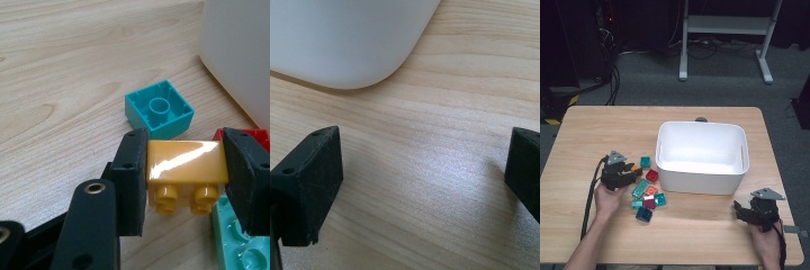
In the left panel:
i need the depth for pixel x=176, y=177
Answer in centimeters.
8.7 cm
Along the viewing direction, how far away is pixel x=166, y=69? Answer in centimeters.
20.1 cm
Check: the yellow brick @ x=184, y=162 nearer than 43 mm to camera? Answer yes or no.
No
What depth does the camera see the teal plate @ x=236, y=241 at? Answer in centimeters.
11.8 cm
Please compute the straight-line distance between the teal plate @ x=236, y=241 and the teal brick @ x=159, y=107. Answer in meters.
0.088 m
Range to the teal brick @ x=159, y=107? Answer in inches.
6.1 in
